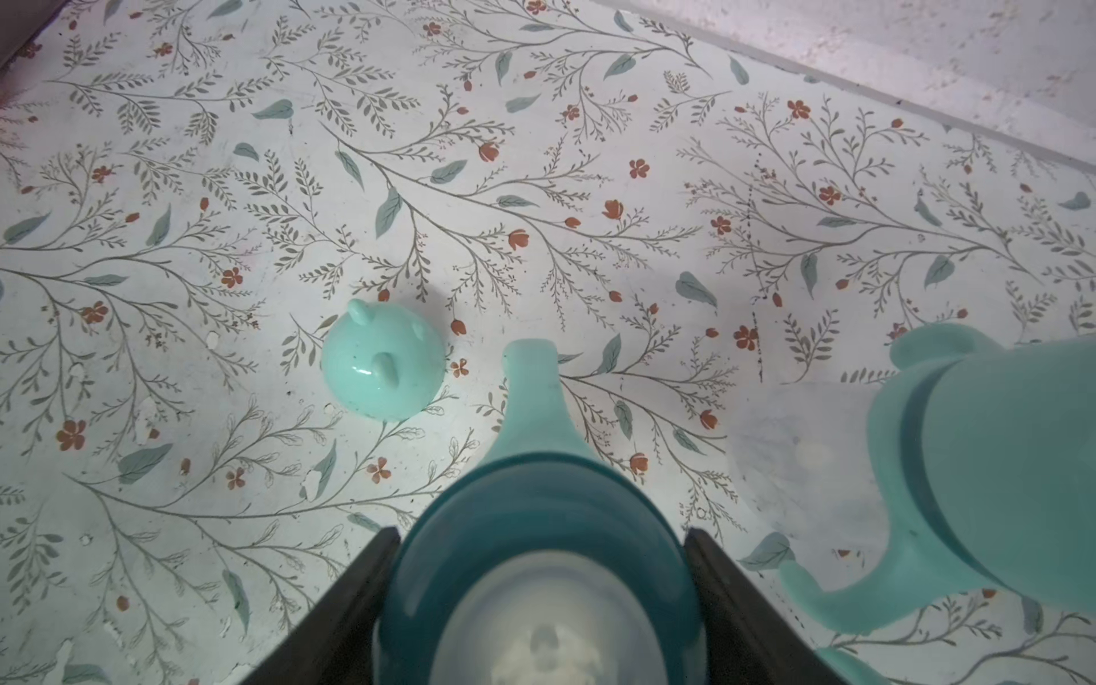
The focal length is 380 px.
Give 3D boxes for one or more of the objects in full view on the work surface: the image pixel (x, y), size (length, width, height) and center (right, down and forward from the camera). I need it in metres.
1. mint green lid: [380, 361]; [0.060, 0.057, 0.052]; [-0.094, 0.013, 0.228] m

